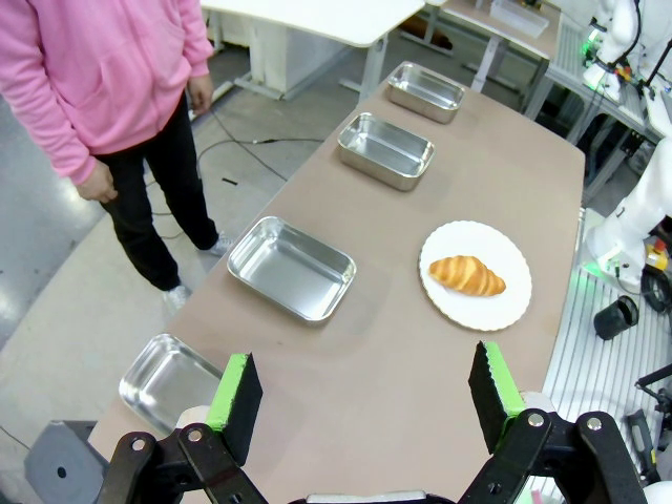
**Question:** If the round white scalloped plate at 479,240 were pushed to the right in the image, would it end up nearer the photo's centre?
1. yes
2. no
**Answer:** 2

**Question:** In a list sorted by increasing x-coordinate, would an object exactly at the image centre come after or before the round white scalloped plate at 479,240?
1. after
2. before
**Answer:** 2

